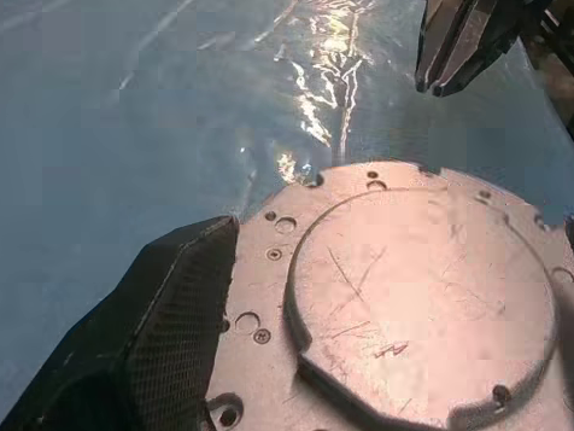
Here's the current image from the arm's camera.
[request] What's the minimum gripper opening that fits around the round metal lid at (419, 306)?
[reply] 53 mm
